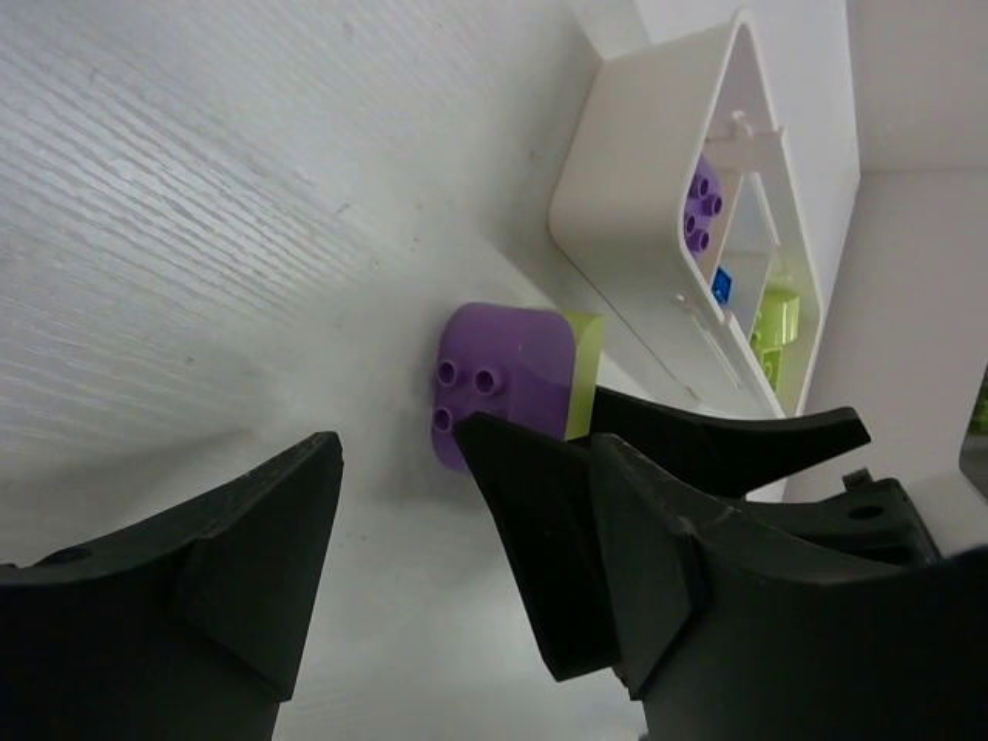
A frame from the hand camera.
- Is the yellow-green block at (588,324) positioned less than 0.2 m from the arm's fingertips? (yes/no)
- yes
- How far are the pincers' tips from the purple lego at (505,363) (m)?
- around 0.047 m
